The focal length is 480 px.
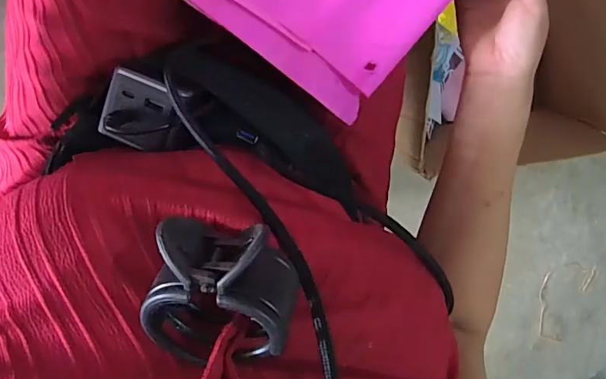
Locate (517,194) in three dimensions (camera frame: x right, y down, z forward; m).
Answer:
(0.468, 0.004, 0.959)

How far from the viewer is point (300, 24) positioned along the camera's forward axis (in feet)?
1.010

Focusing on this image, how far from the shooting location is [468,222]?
0.362m

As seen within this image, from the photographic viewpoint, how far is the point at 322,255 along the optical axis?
205 millimetres

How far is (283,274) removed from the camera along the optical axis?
0.159m

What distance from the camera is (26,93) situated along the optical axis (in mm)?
303

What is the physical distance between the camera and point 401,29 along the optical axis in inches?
12.41

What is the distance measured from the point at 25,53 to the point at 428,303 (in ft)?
1.037

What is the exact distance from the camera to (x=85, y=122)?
0.285m

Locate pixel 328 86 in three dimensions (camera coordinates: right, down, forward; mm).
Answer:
(19, -73, 331)

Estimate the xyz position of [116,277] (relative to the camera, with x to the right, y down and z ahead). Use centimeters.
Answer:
(-6.8, 3.2, 16.2)

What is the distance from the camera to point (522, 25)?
31.6 cm

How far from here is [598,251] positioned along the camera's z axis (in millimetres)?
1112
